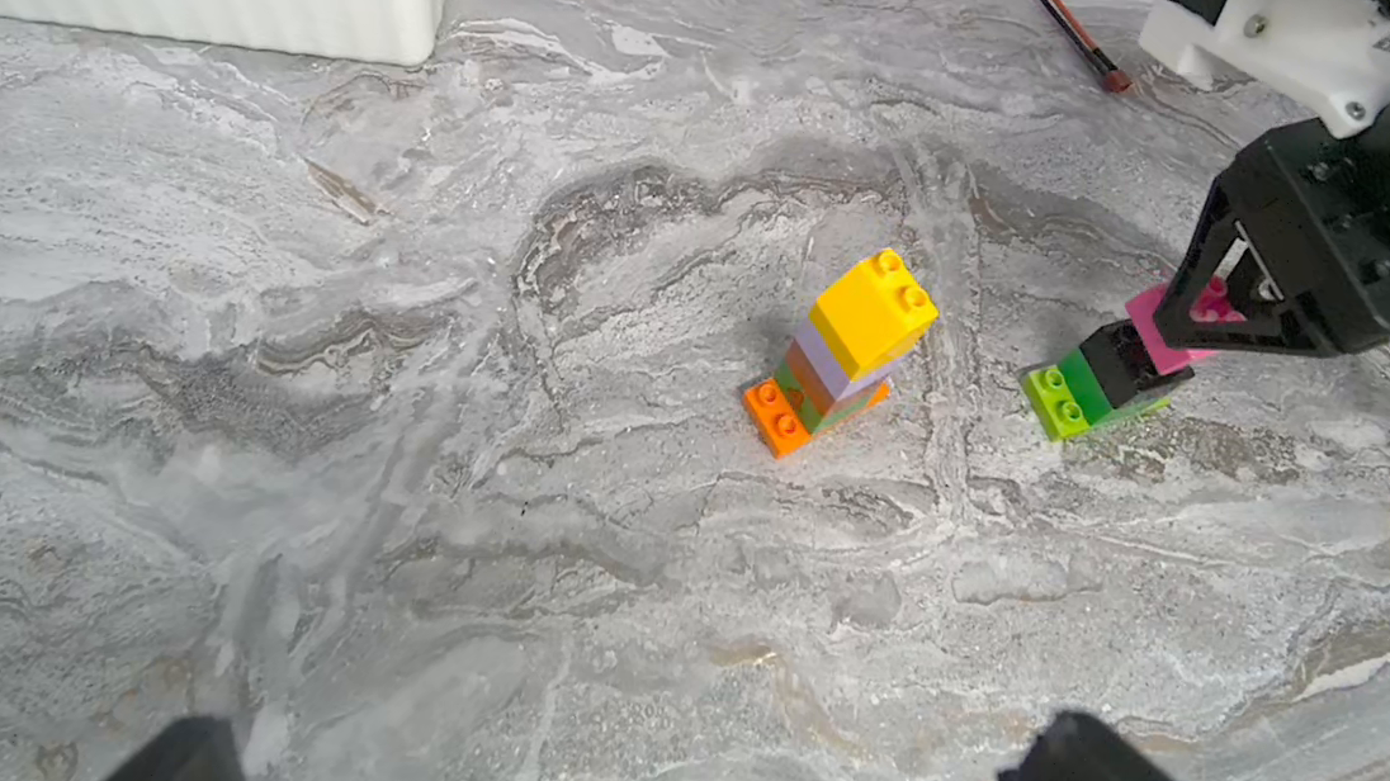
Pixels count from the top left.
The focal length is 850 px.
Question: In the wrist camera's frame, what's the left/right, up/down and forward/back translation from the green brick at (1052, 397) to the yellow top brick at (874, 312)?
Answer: 108 mm to the left, 41 mm up and 83 mm back

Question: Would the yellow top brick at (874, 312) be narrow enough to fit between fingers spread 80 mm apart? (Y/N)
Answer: Y

